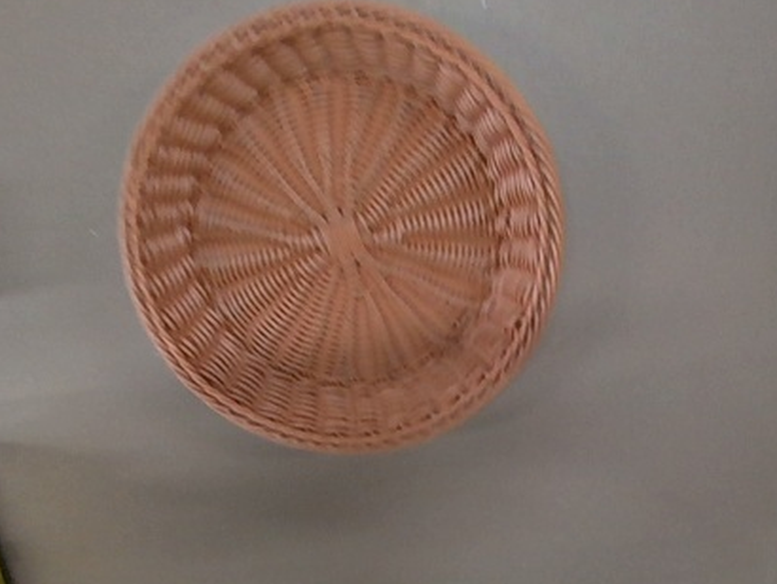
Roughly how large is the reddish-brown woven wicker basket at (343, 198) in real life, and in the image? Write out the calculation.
Real size ≈ 29.0 cm
Opposite edges: (342, 0), (342, 450)
Size in pixels = 450 − 0 = 450 px
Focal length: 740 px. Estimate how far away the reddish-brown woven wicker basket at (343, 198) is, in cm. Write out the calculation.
Distance from the camera = focal length × real size / size in pixels = 740 × 29.0 / 450 = 47.7 cm
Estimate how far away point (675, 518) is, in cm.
60.1
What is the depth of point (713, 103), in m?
0.505
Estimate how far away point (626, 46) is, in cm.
49.6
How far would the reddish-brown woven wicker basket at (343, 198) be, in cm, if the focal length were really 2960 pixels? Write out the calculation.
Distance from the camera = focal length × real size / size in pixels = 2960 × 29.0 / 450 = 190.8 cm
